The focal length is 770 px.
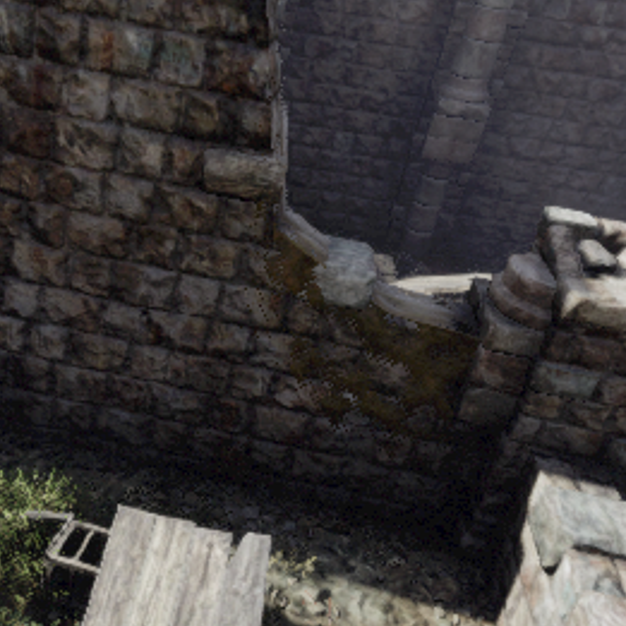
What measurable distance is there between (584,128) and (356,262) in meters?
10.5

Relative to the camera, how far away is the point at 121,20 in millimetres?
6465

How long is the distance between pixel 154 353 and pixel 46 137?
8.47 feet

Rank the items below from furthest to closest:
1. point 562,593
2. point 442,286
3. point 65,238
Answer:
point 442,286, point 65,238, point 562,593

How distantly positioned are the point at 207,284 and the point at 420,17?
989 cm

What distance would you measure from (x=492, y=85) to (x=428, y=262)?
3.91 meters

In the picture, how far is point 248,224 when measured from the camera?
744 cm

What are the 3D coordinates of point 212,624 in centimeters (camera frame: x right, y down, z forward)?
(-86, 250, 638)

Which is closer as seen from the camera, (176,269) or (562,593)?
(562,593)

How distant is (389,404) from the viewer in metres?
8.45

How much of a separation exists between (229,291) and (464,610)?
13.2ft

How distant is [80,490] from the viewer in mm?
8016

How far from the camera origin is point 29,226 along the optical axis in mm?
7490

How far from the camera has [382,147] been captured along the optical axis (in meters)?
16.6

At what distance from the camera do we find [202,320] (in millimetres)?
7996

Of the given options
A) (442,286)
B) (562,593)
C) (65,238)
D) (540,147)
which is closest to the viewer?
(562,593)

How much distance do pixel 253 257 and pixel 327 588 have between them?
3.44 meters

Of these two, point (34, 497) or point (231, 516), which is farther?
point (231, 516)

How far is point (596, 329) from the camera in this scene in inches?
296

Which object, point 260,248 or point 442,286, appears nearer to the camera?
point 260,248

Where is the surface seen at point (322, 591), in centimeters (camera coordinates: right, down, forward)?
(4, 277, 806)

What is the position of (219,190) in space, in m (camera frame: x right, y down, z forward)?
(-0.91, -1.18, 7.18)

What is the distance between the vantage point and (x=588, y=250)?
8.02 meters
